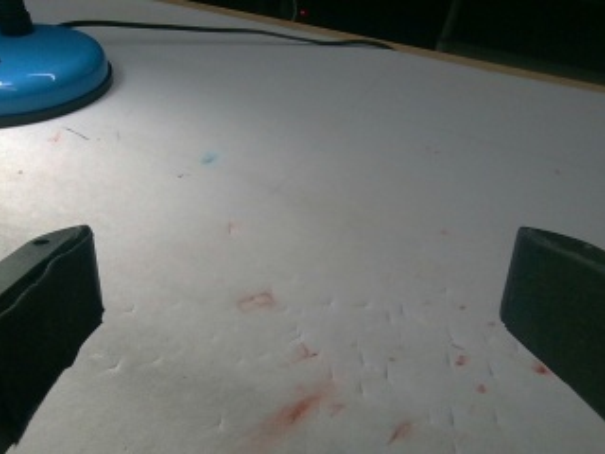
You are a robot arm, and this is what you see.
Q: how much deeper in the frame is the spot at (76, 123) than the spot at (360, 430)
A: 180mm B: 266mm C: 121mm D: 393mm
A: C
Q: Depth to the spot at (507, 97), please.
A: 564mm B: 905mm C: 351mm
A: C
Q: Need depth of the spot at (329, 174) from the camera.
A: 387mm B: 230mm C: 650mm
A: B
